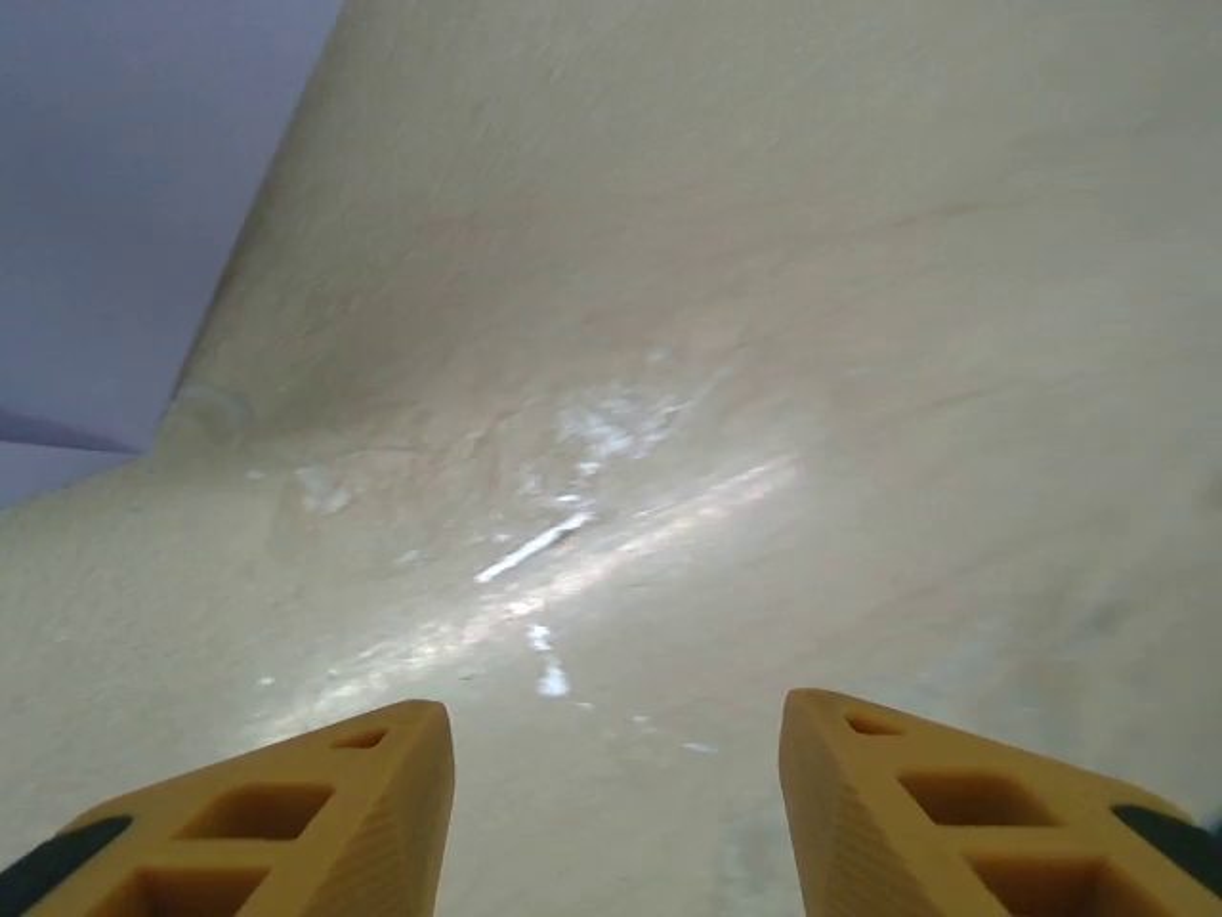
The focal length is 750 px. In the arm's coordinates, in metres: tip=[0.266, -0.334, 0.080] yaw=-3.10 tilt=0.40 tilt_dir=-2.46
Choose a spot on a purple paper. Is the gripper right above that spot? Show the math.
Purple paper: pixel (146, 109)
Spot straight below the gripper: (508, 552)
Offset right in the picture ~ -0.057 m
Offset up in the picture ~ 0.081 m
Picture right, in the arm's axes = (cos(yaw), sin(yaw)) = (cos(-3.10), sin(-3.10)) = (-0.999, -0.042)
Picture up, in the arm's axes = (-sin(yaw), cos(yaw)) = (0.042, -0.999)
Move = offset right * picture right + offset up * picture up = -0.057 * (-0.999, -0.042) + 0.081 * (0.042, -0.999) = (0.060, -0.079) m
Goal = tip + move = (0.266, -0.334) + (0.060, -0.079) = (0.326, -0.413) m
Distance to move = sqrt(0.060**2 + (-0.079)**2) = 0.099 m
Lined up (within 0.02 m)? 0.099 >= 0.02, so no
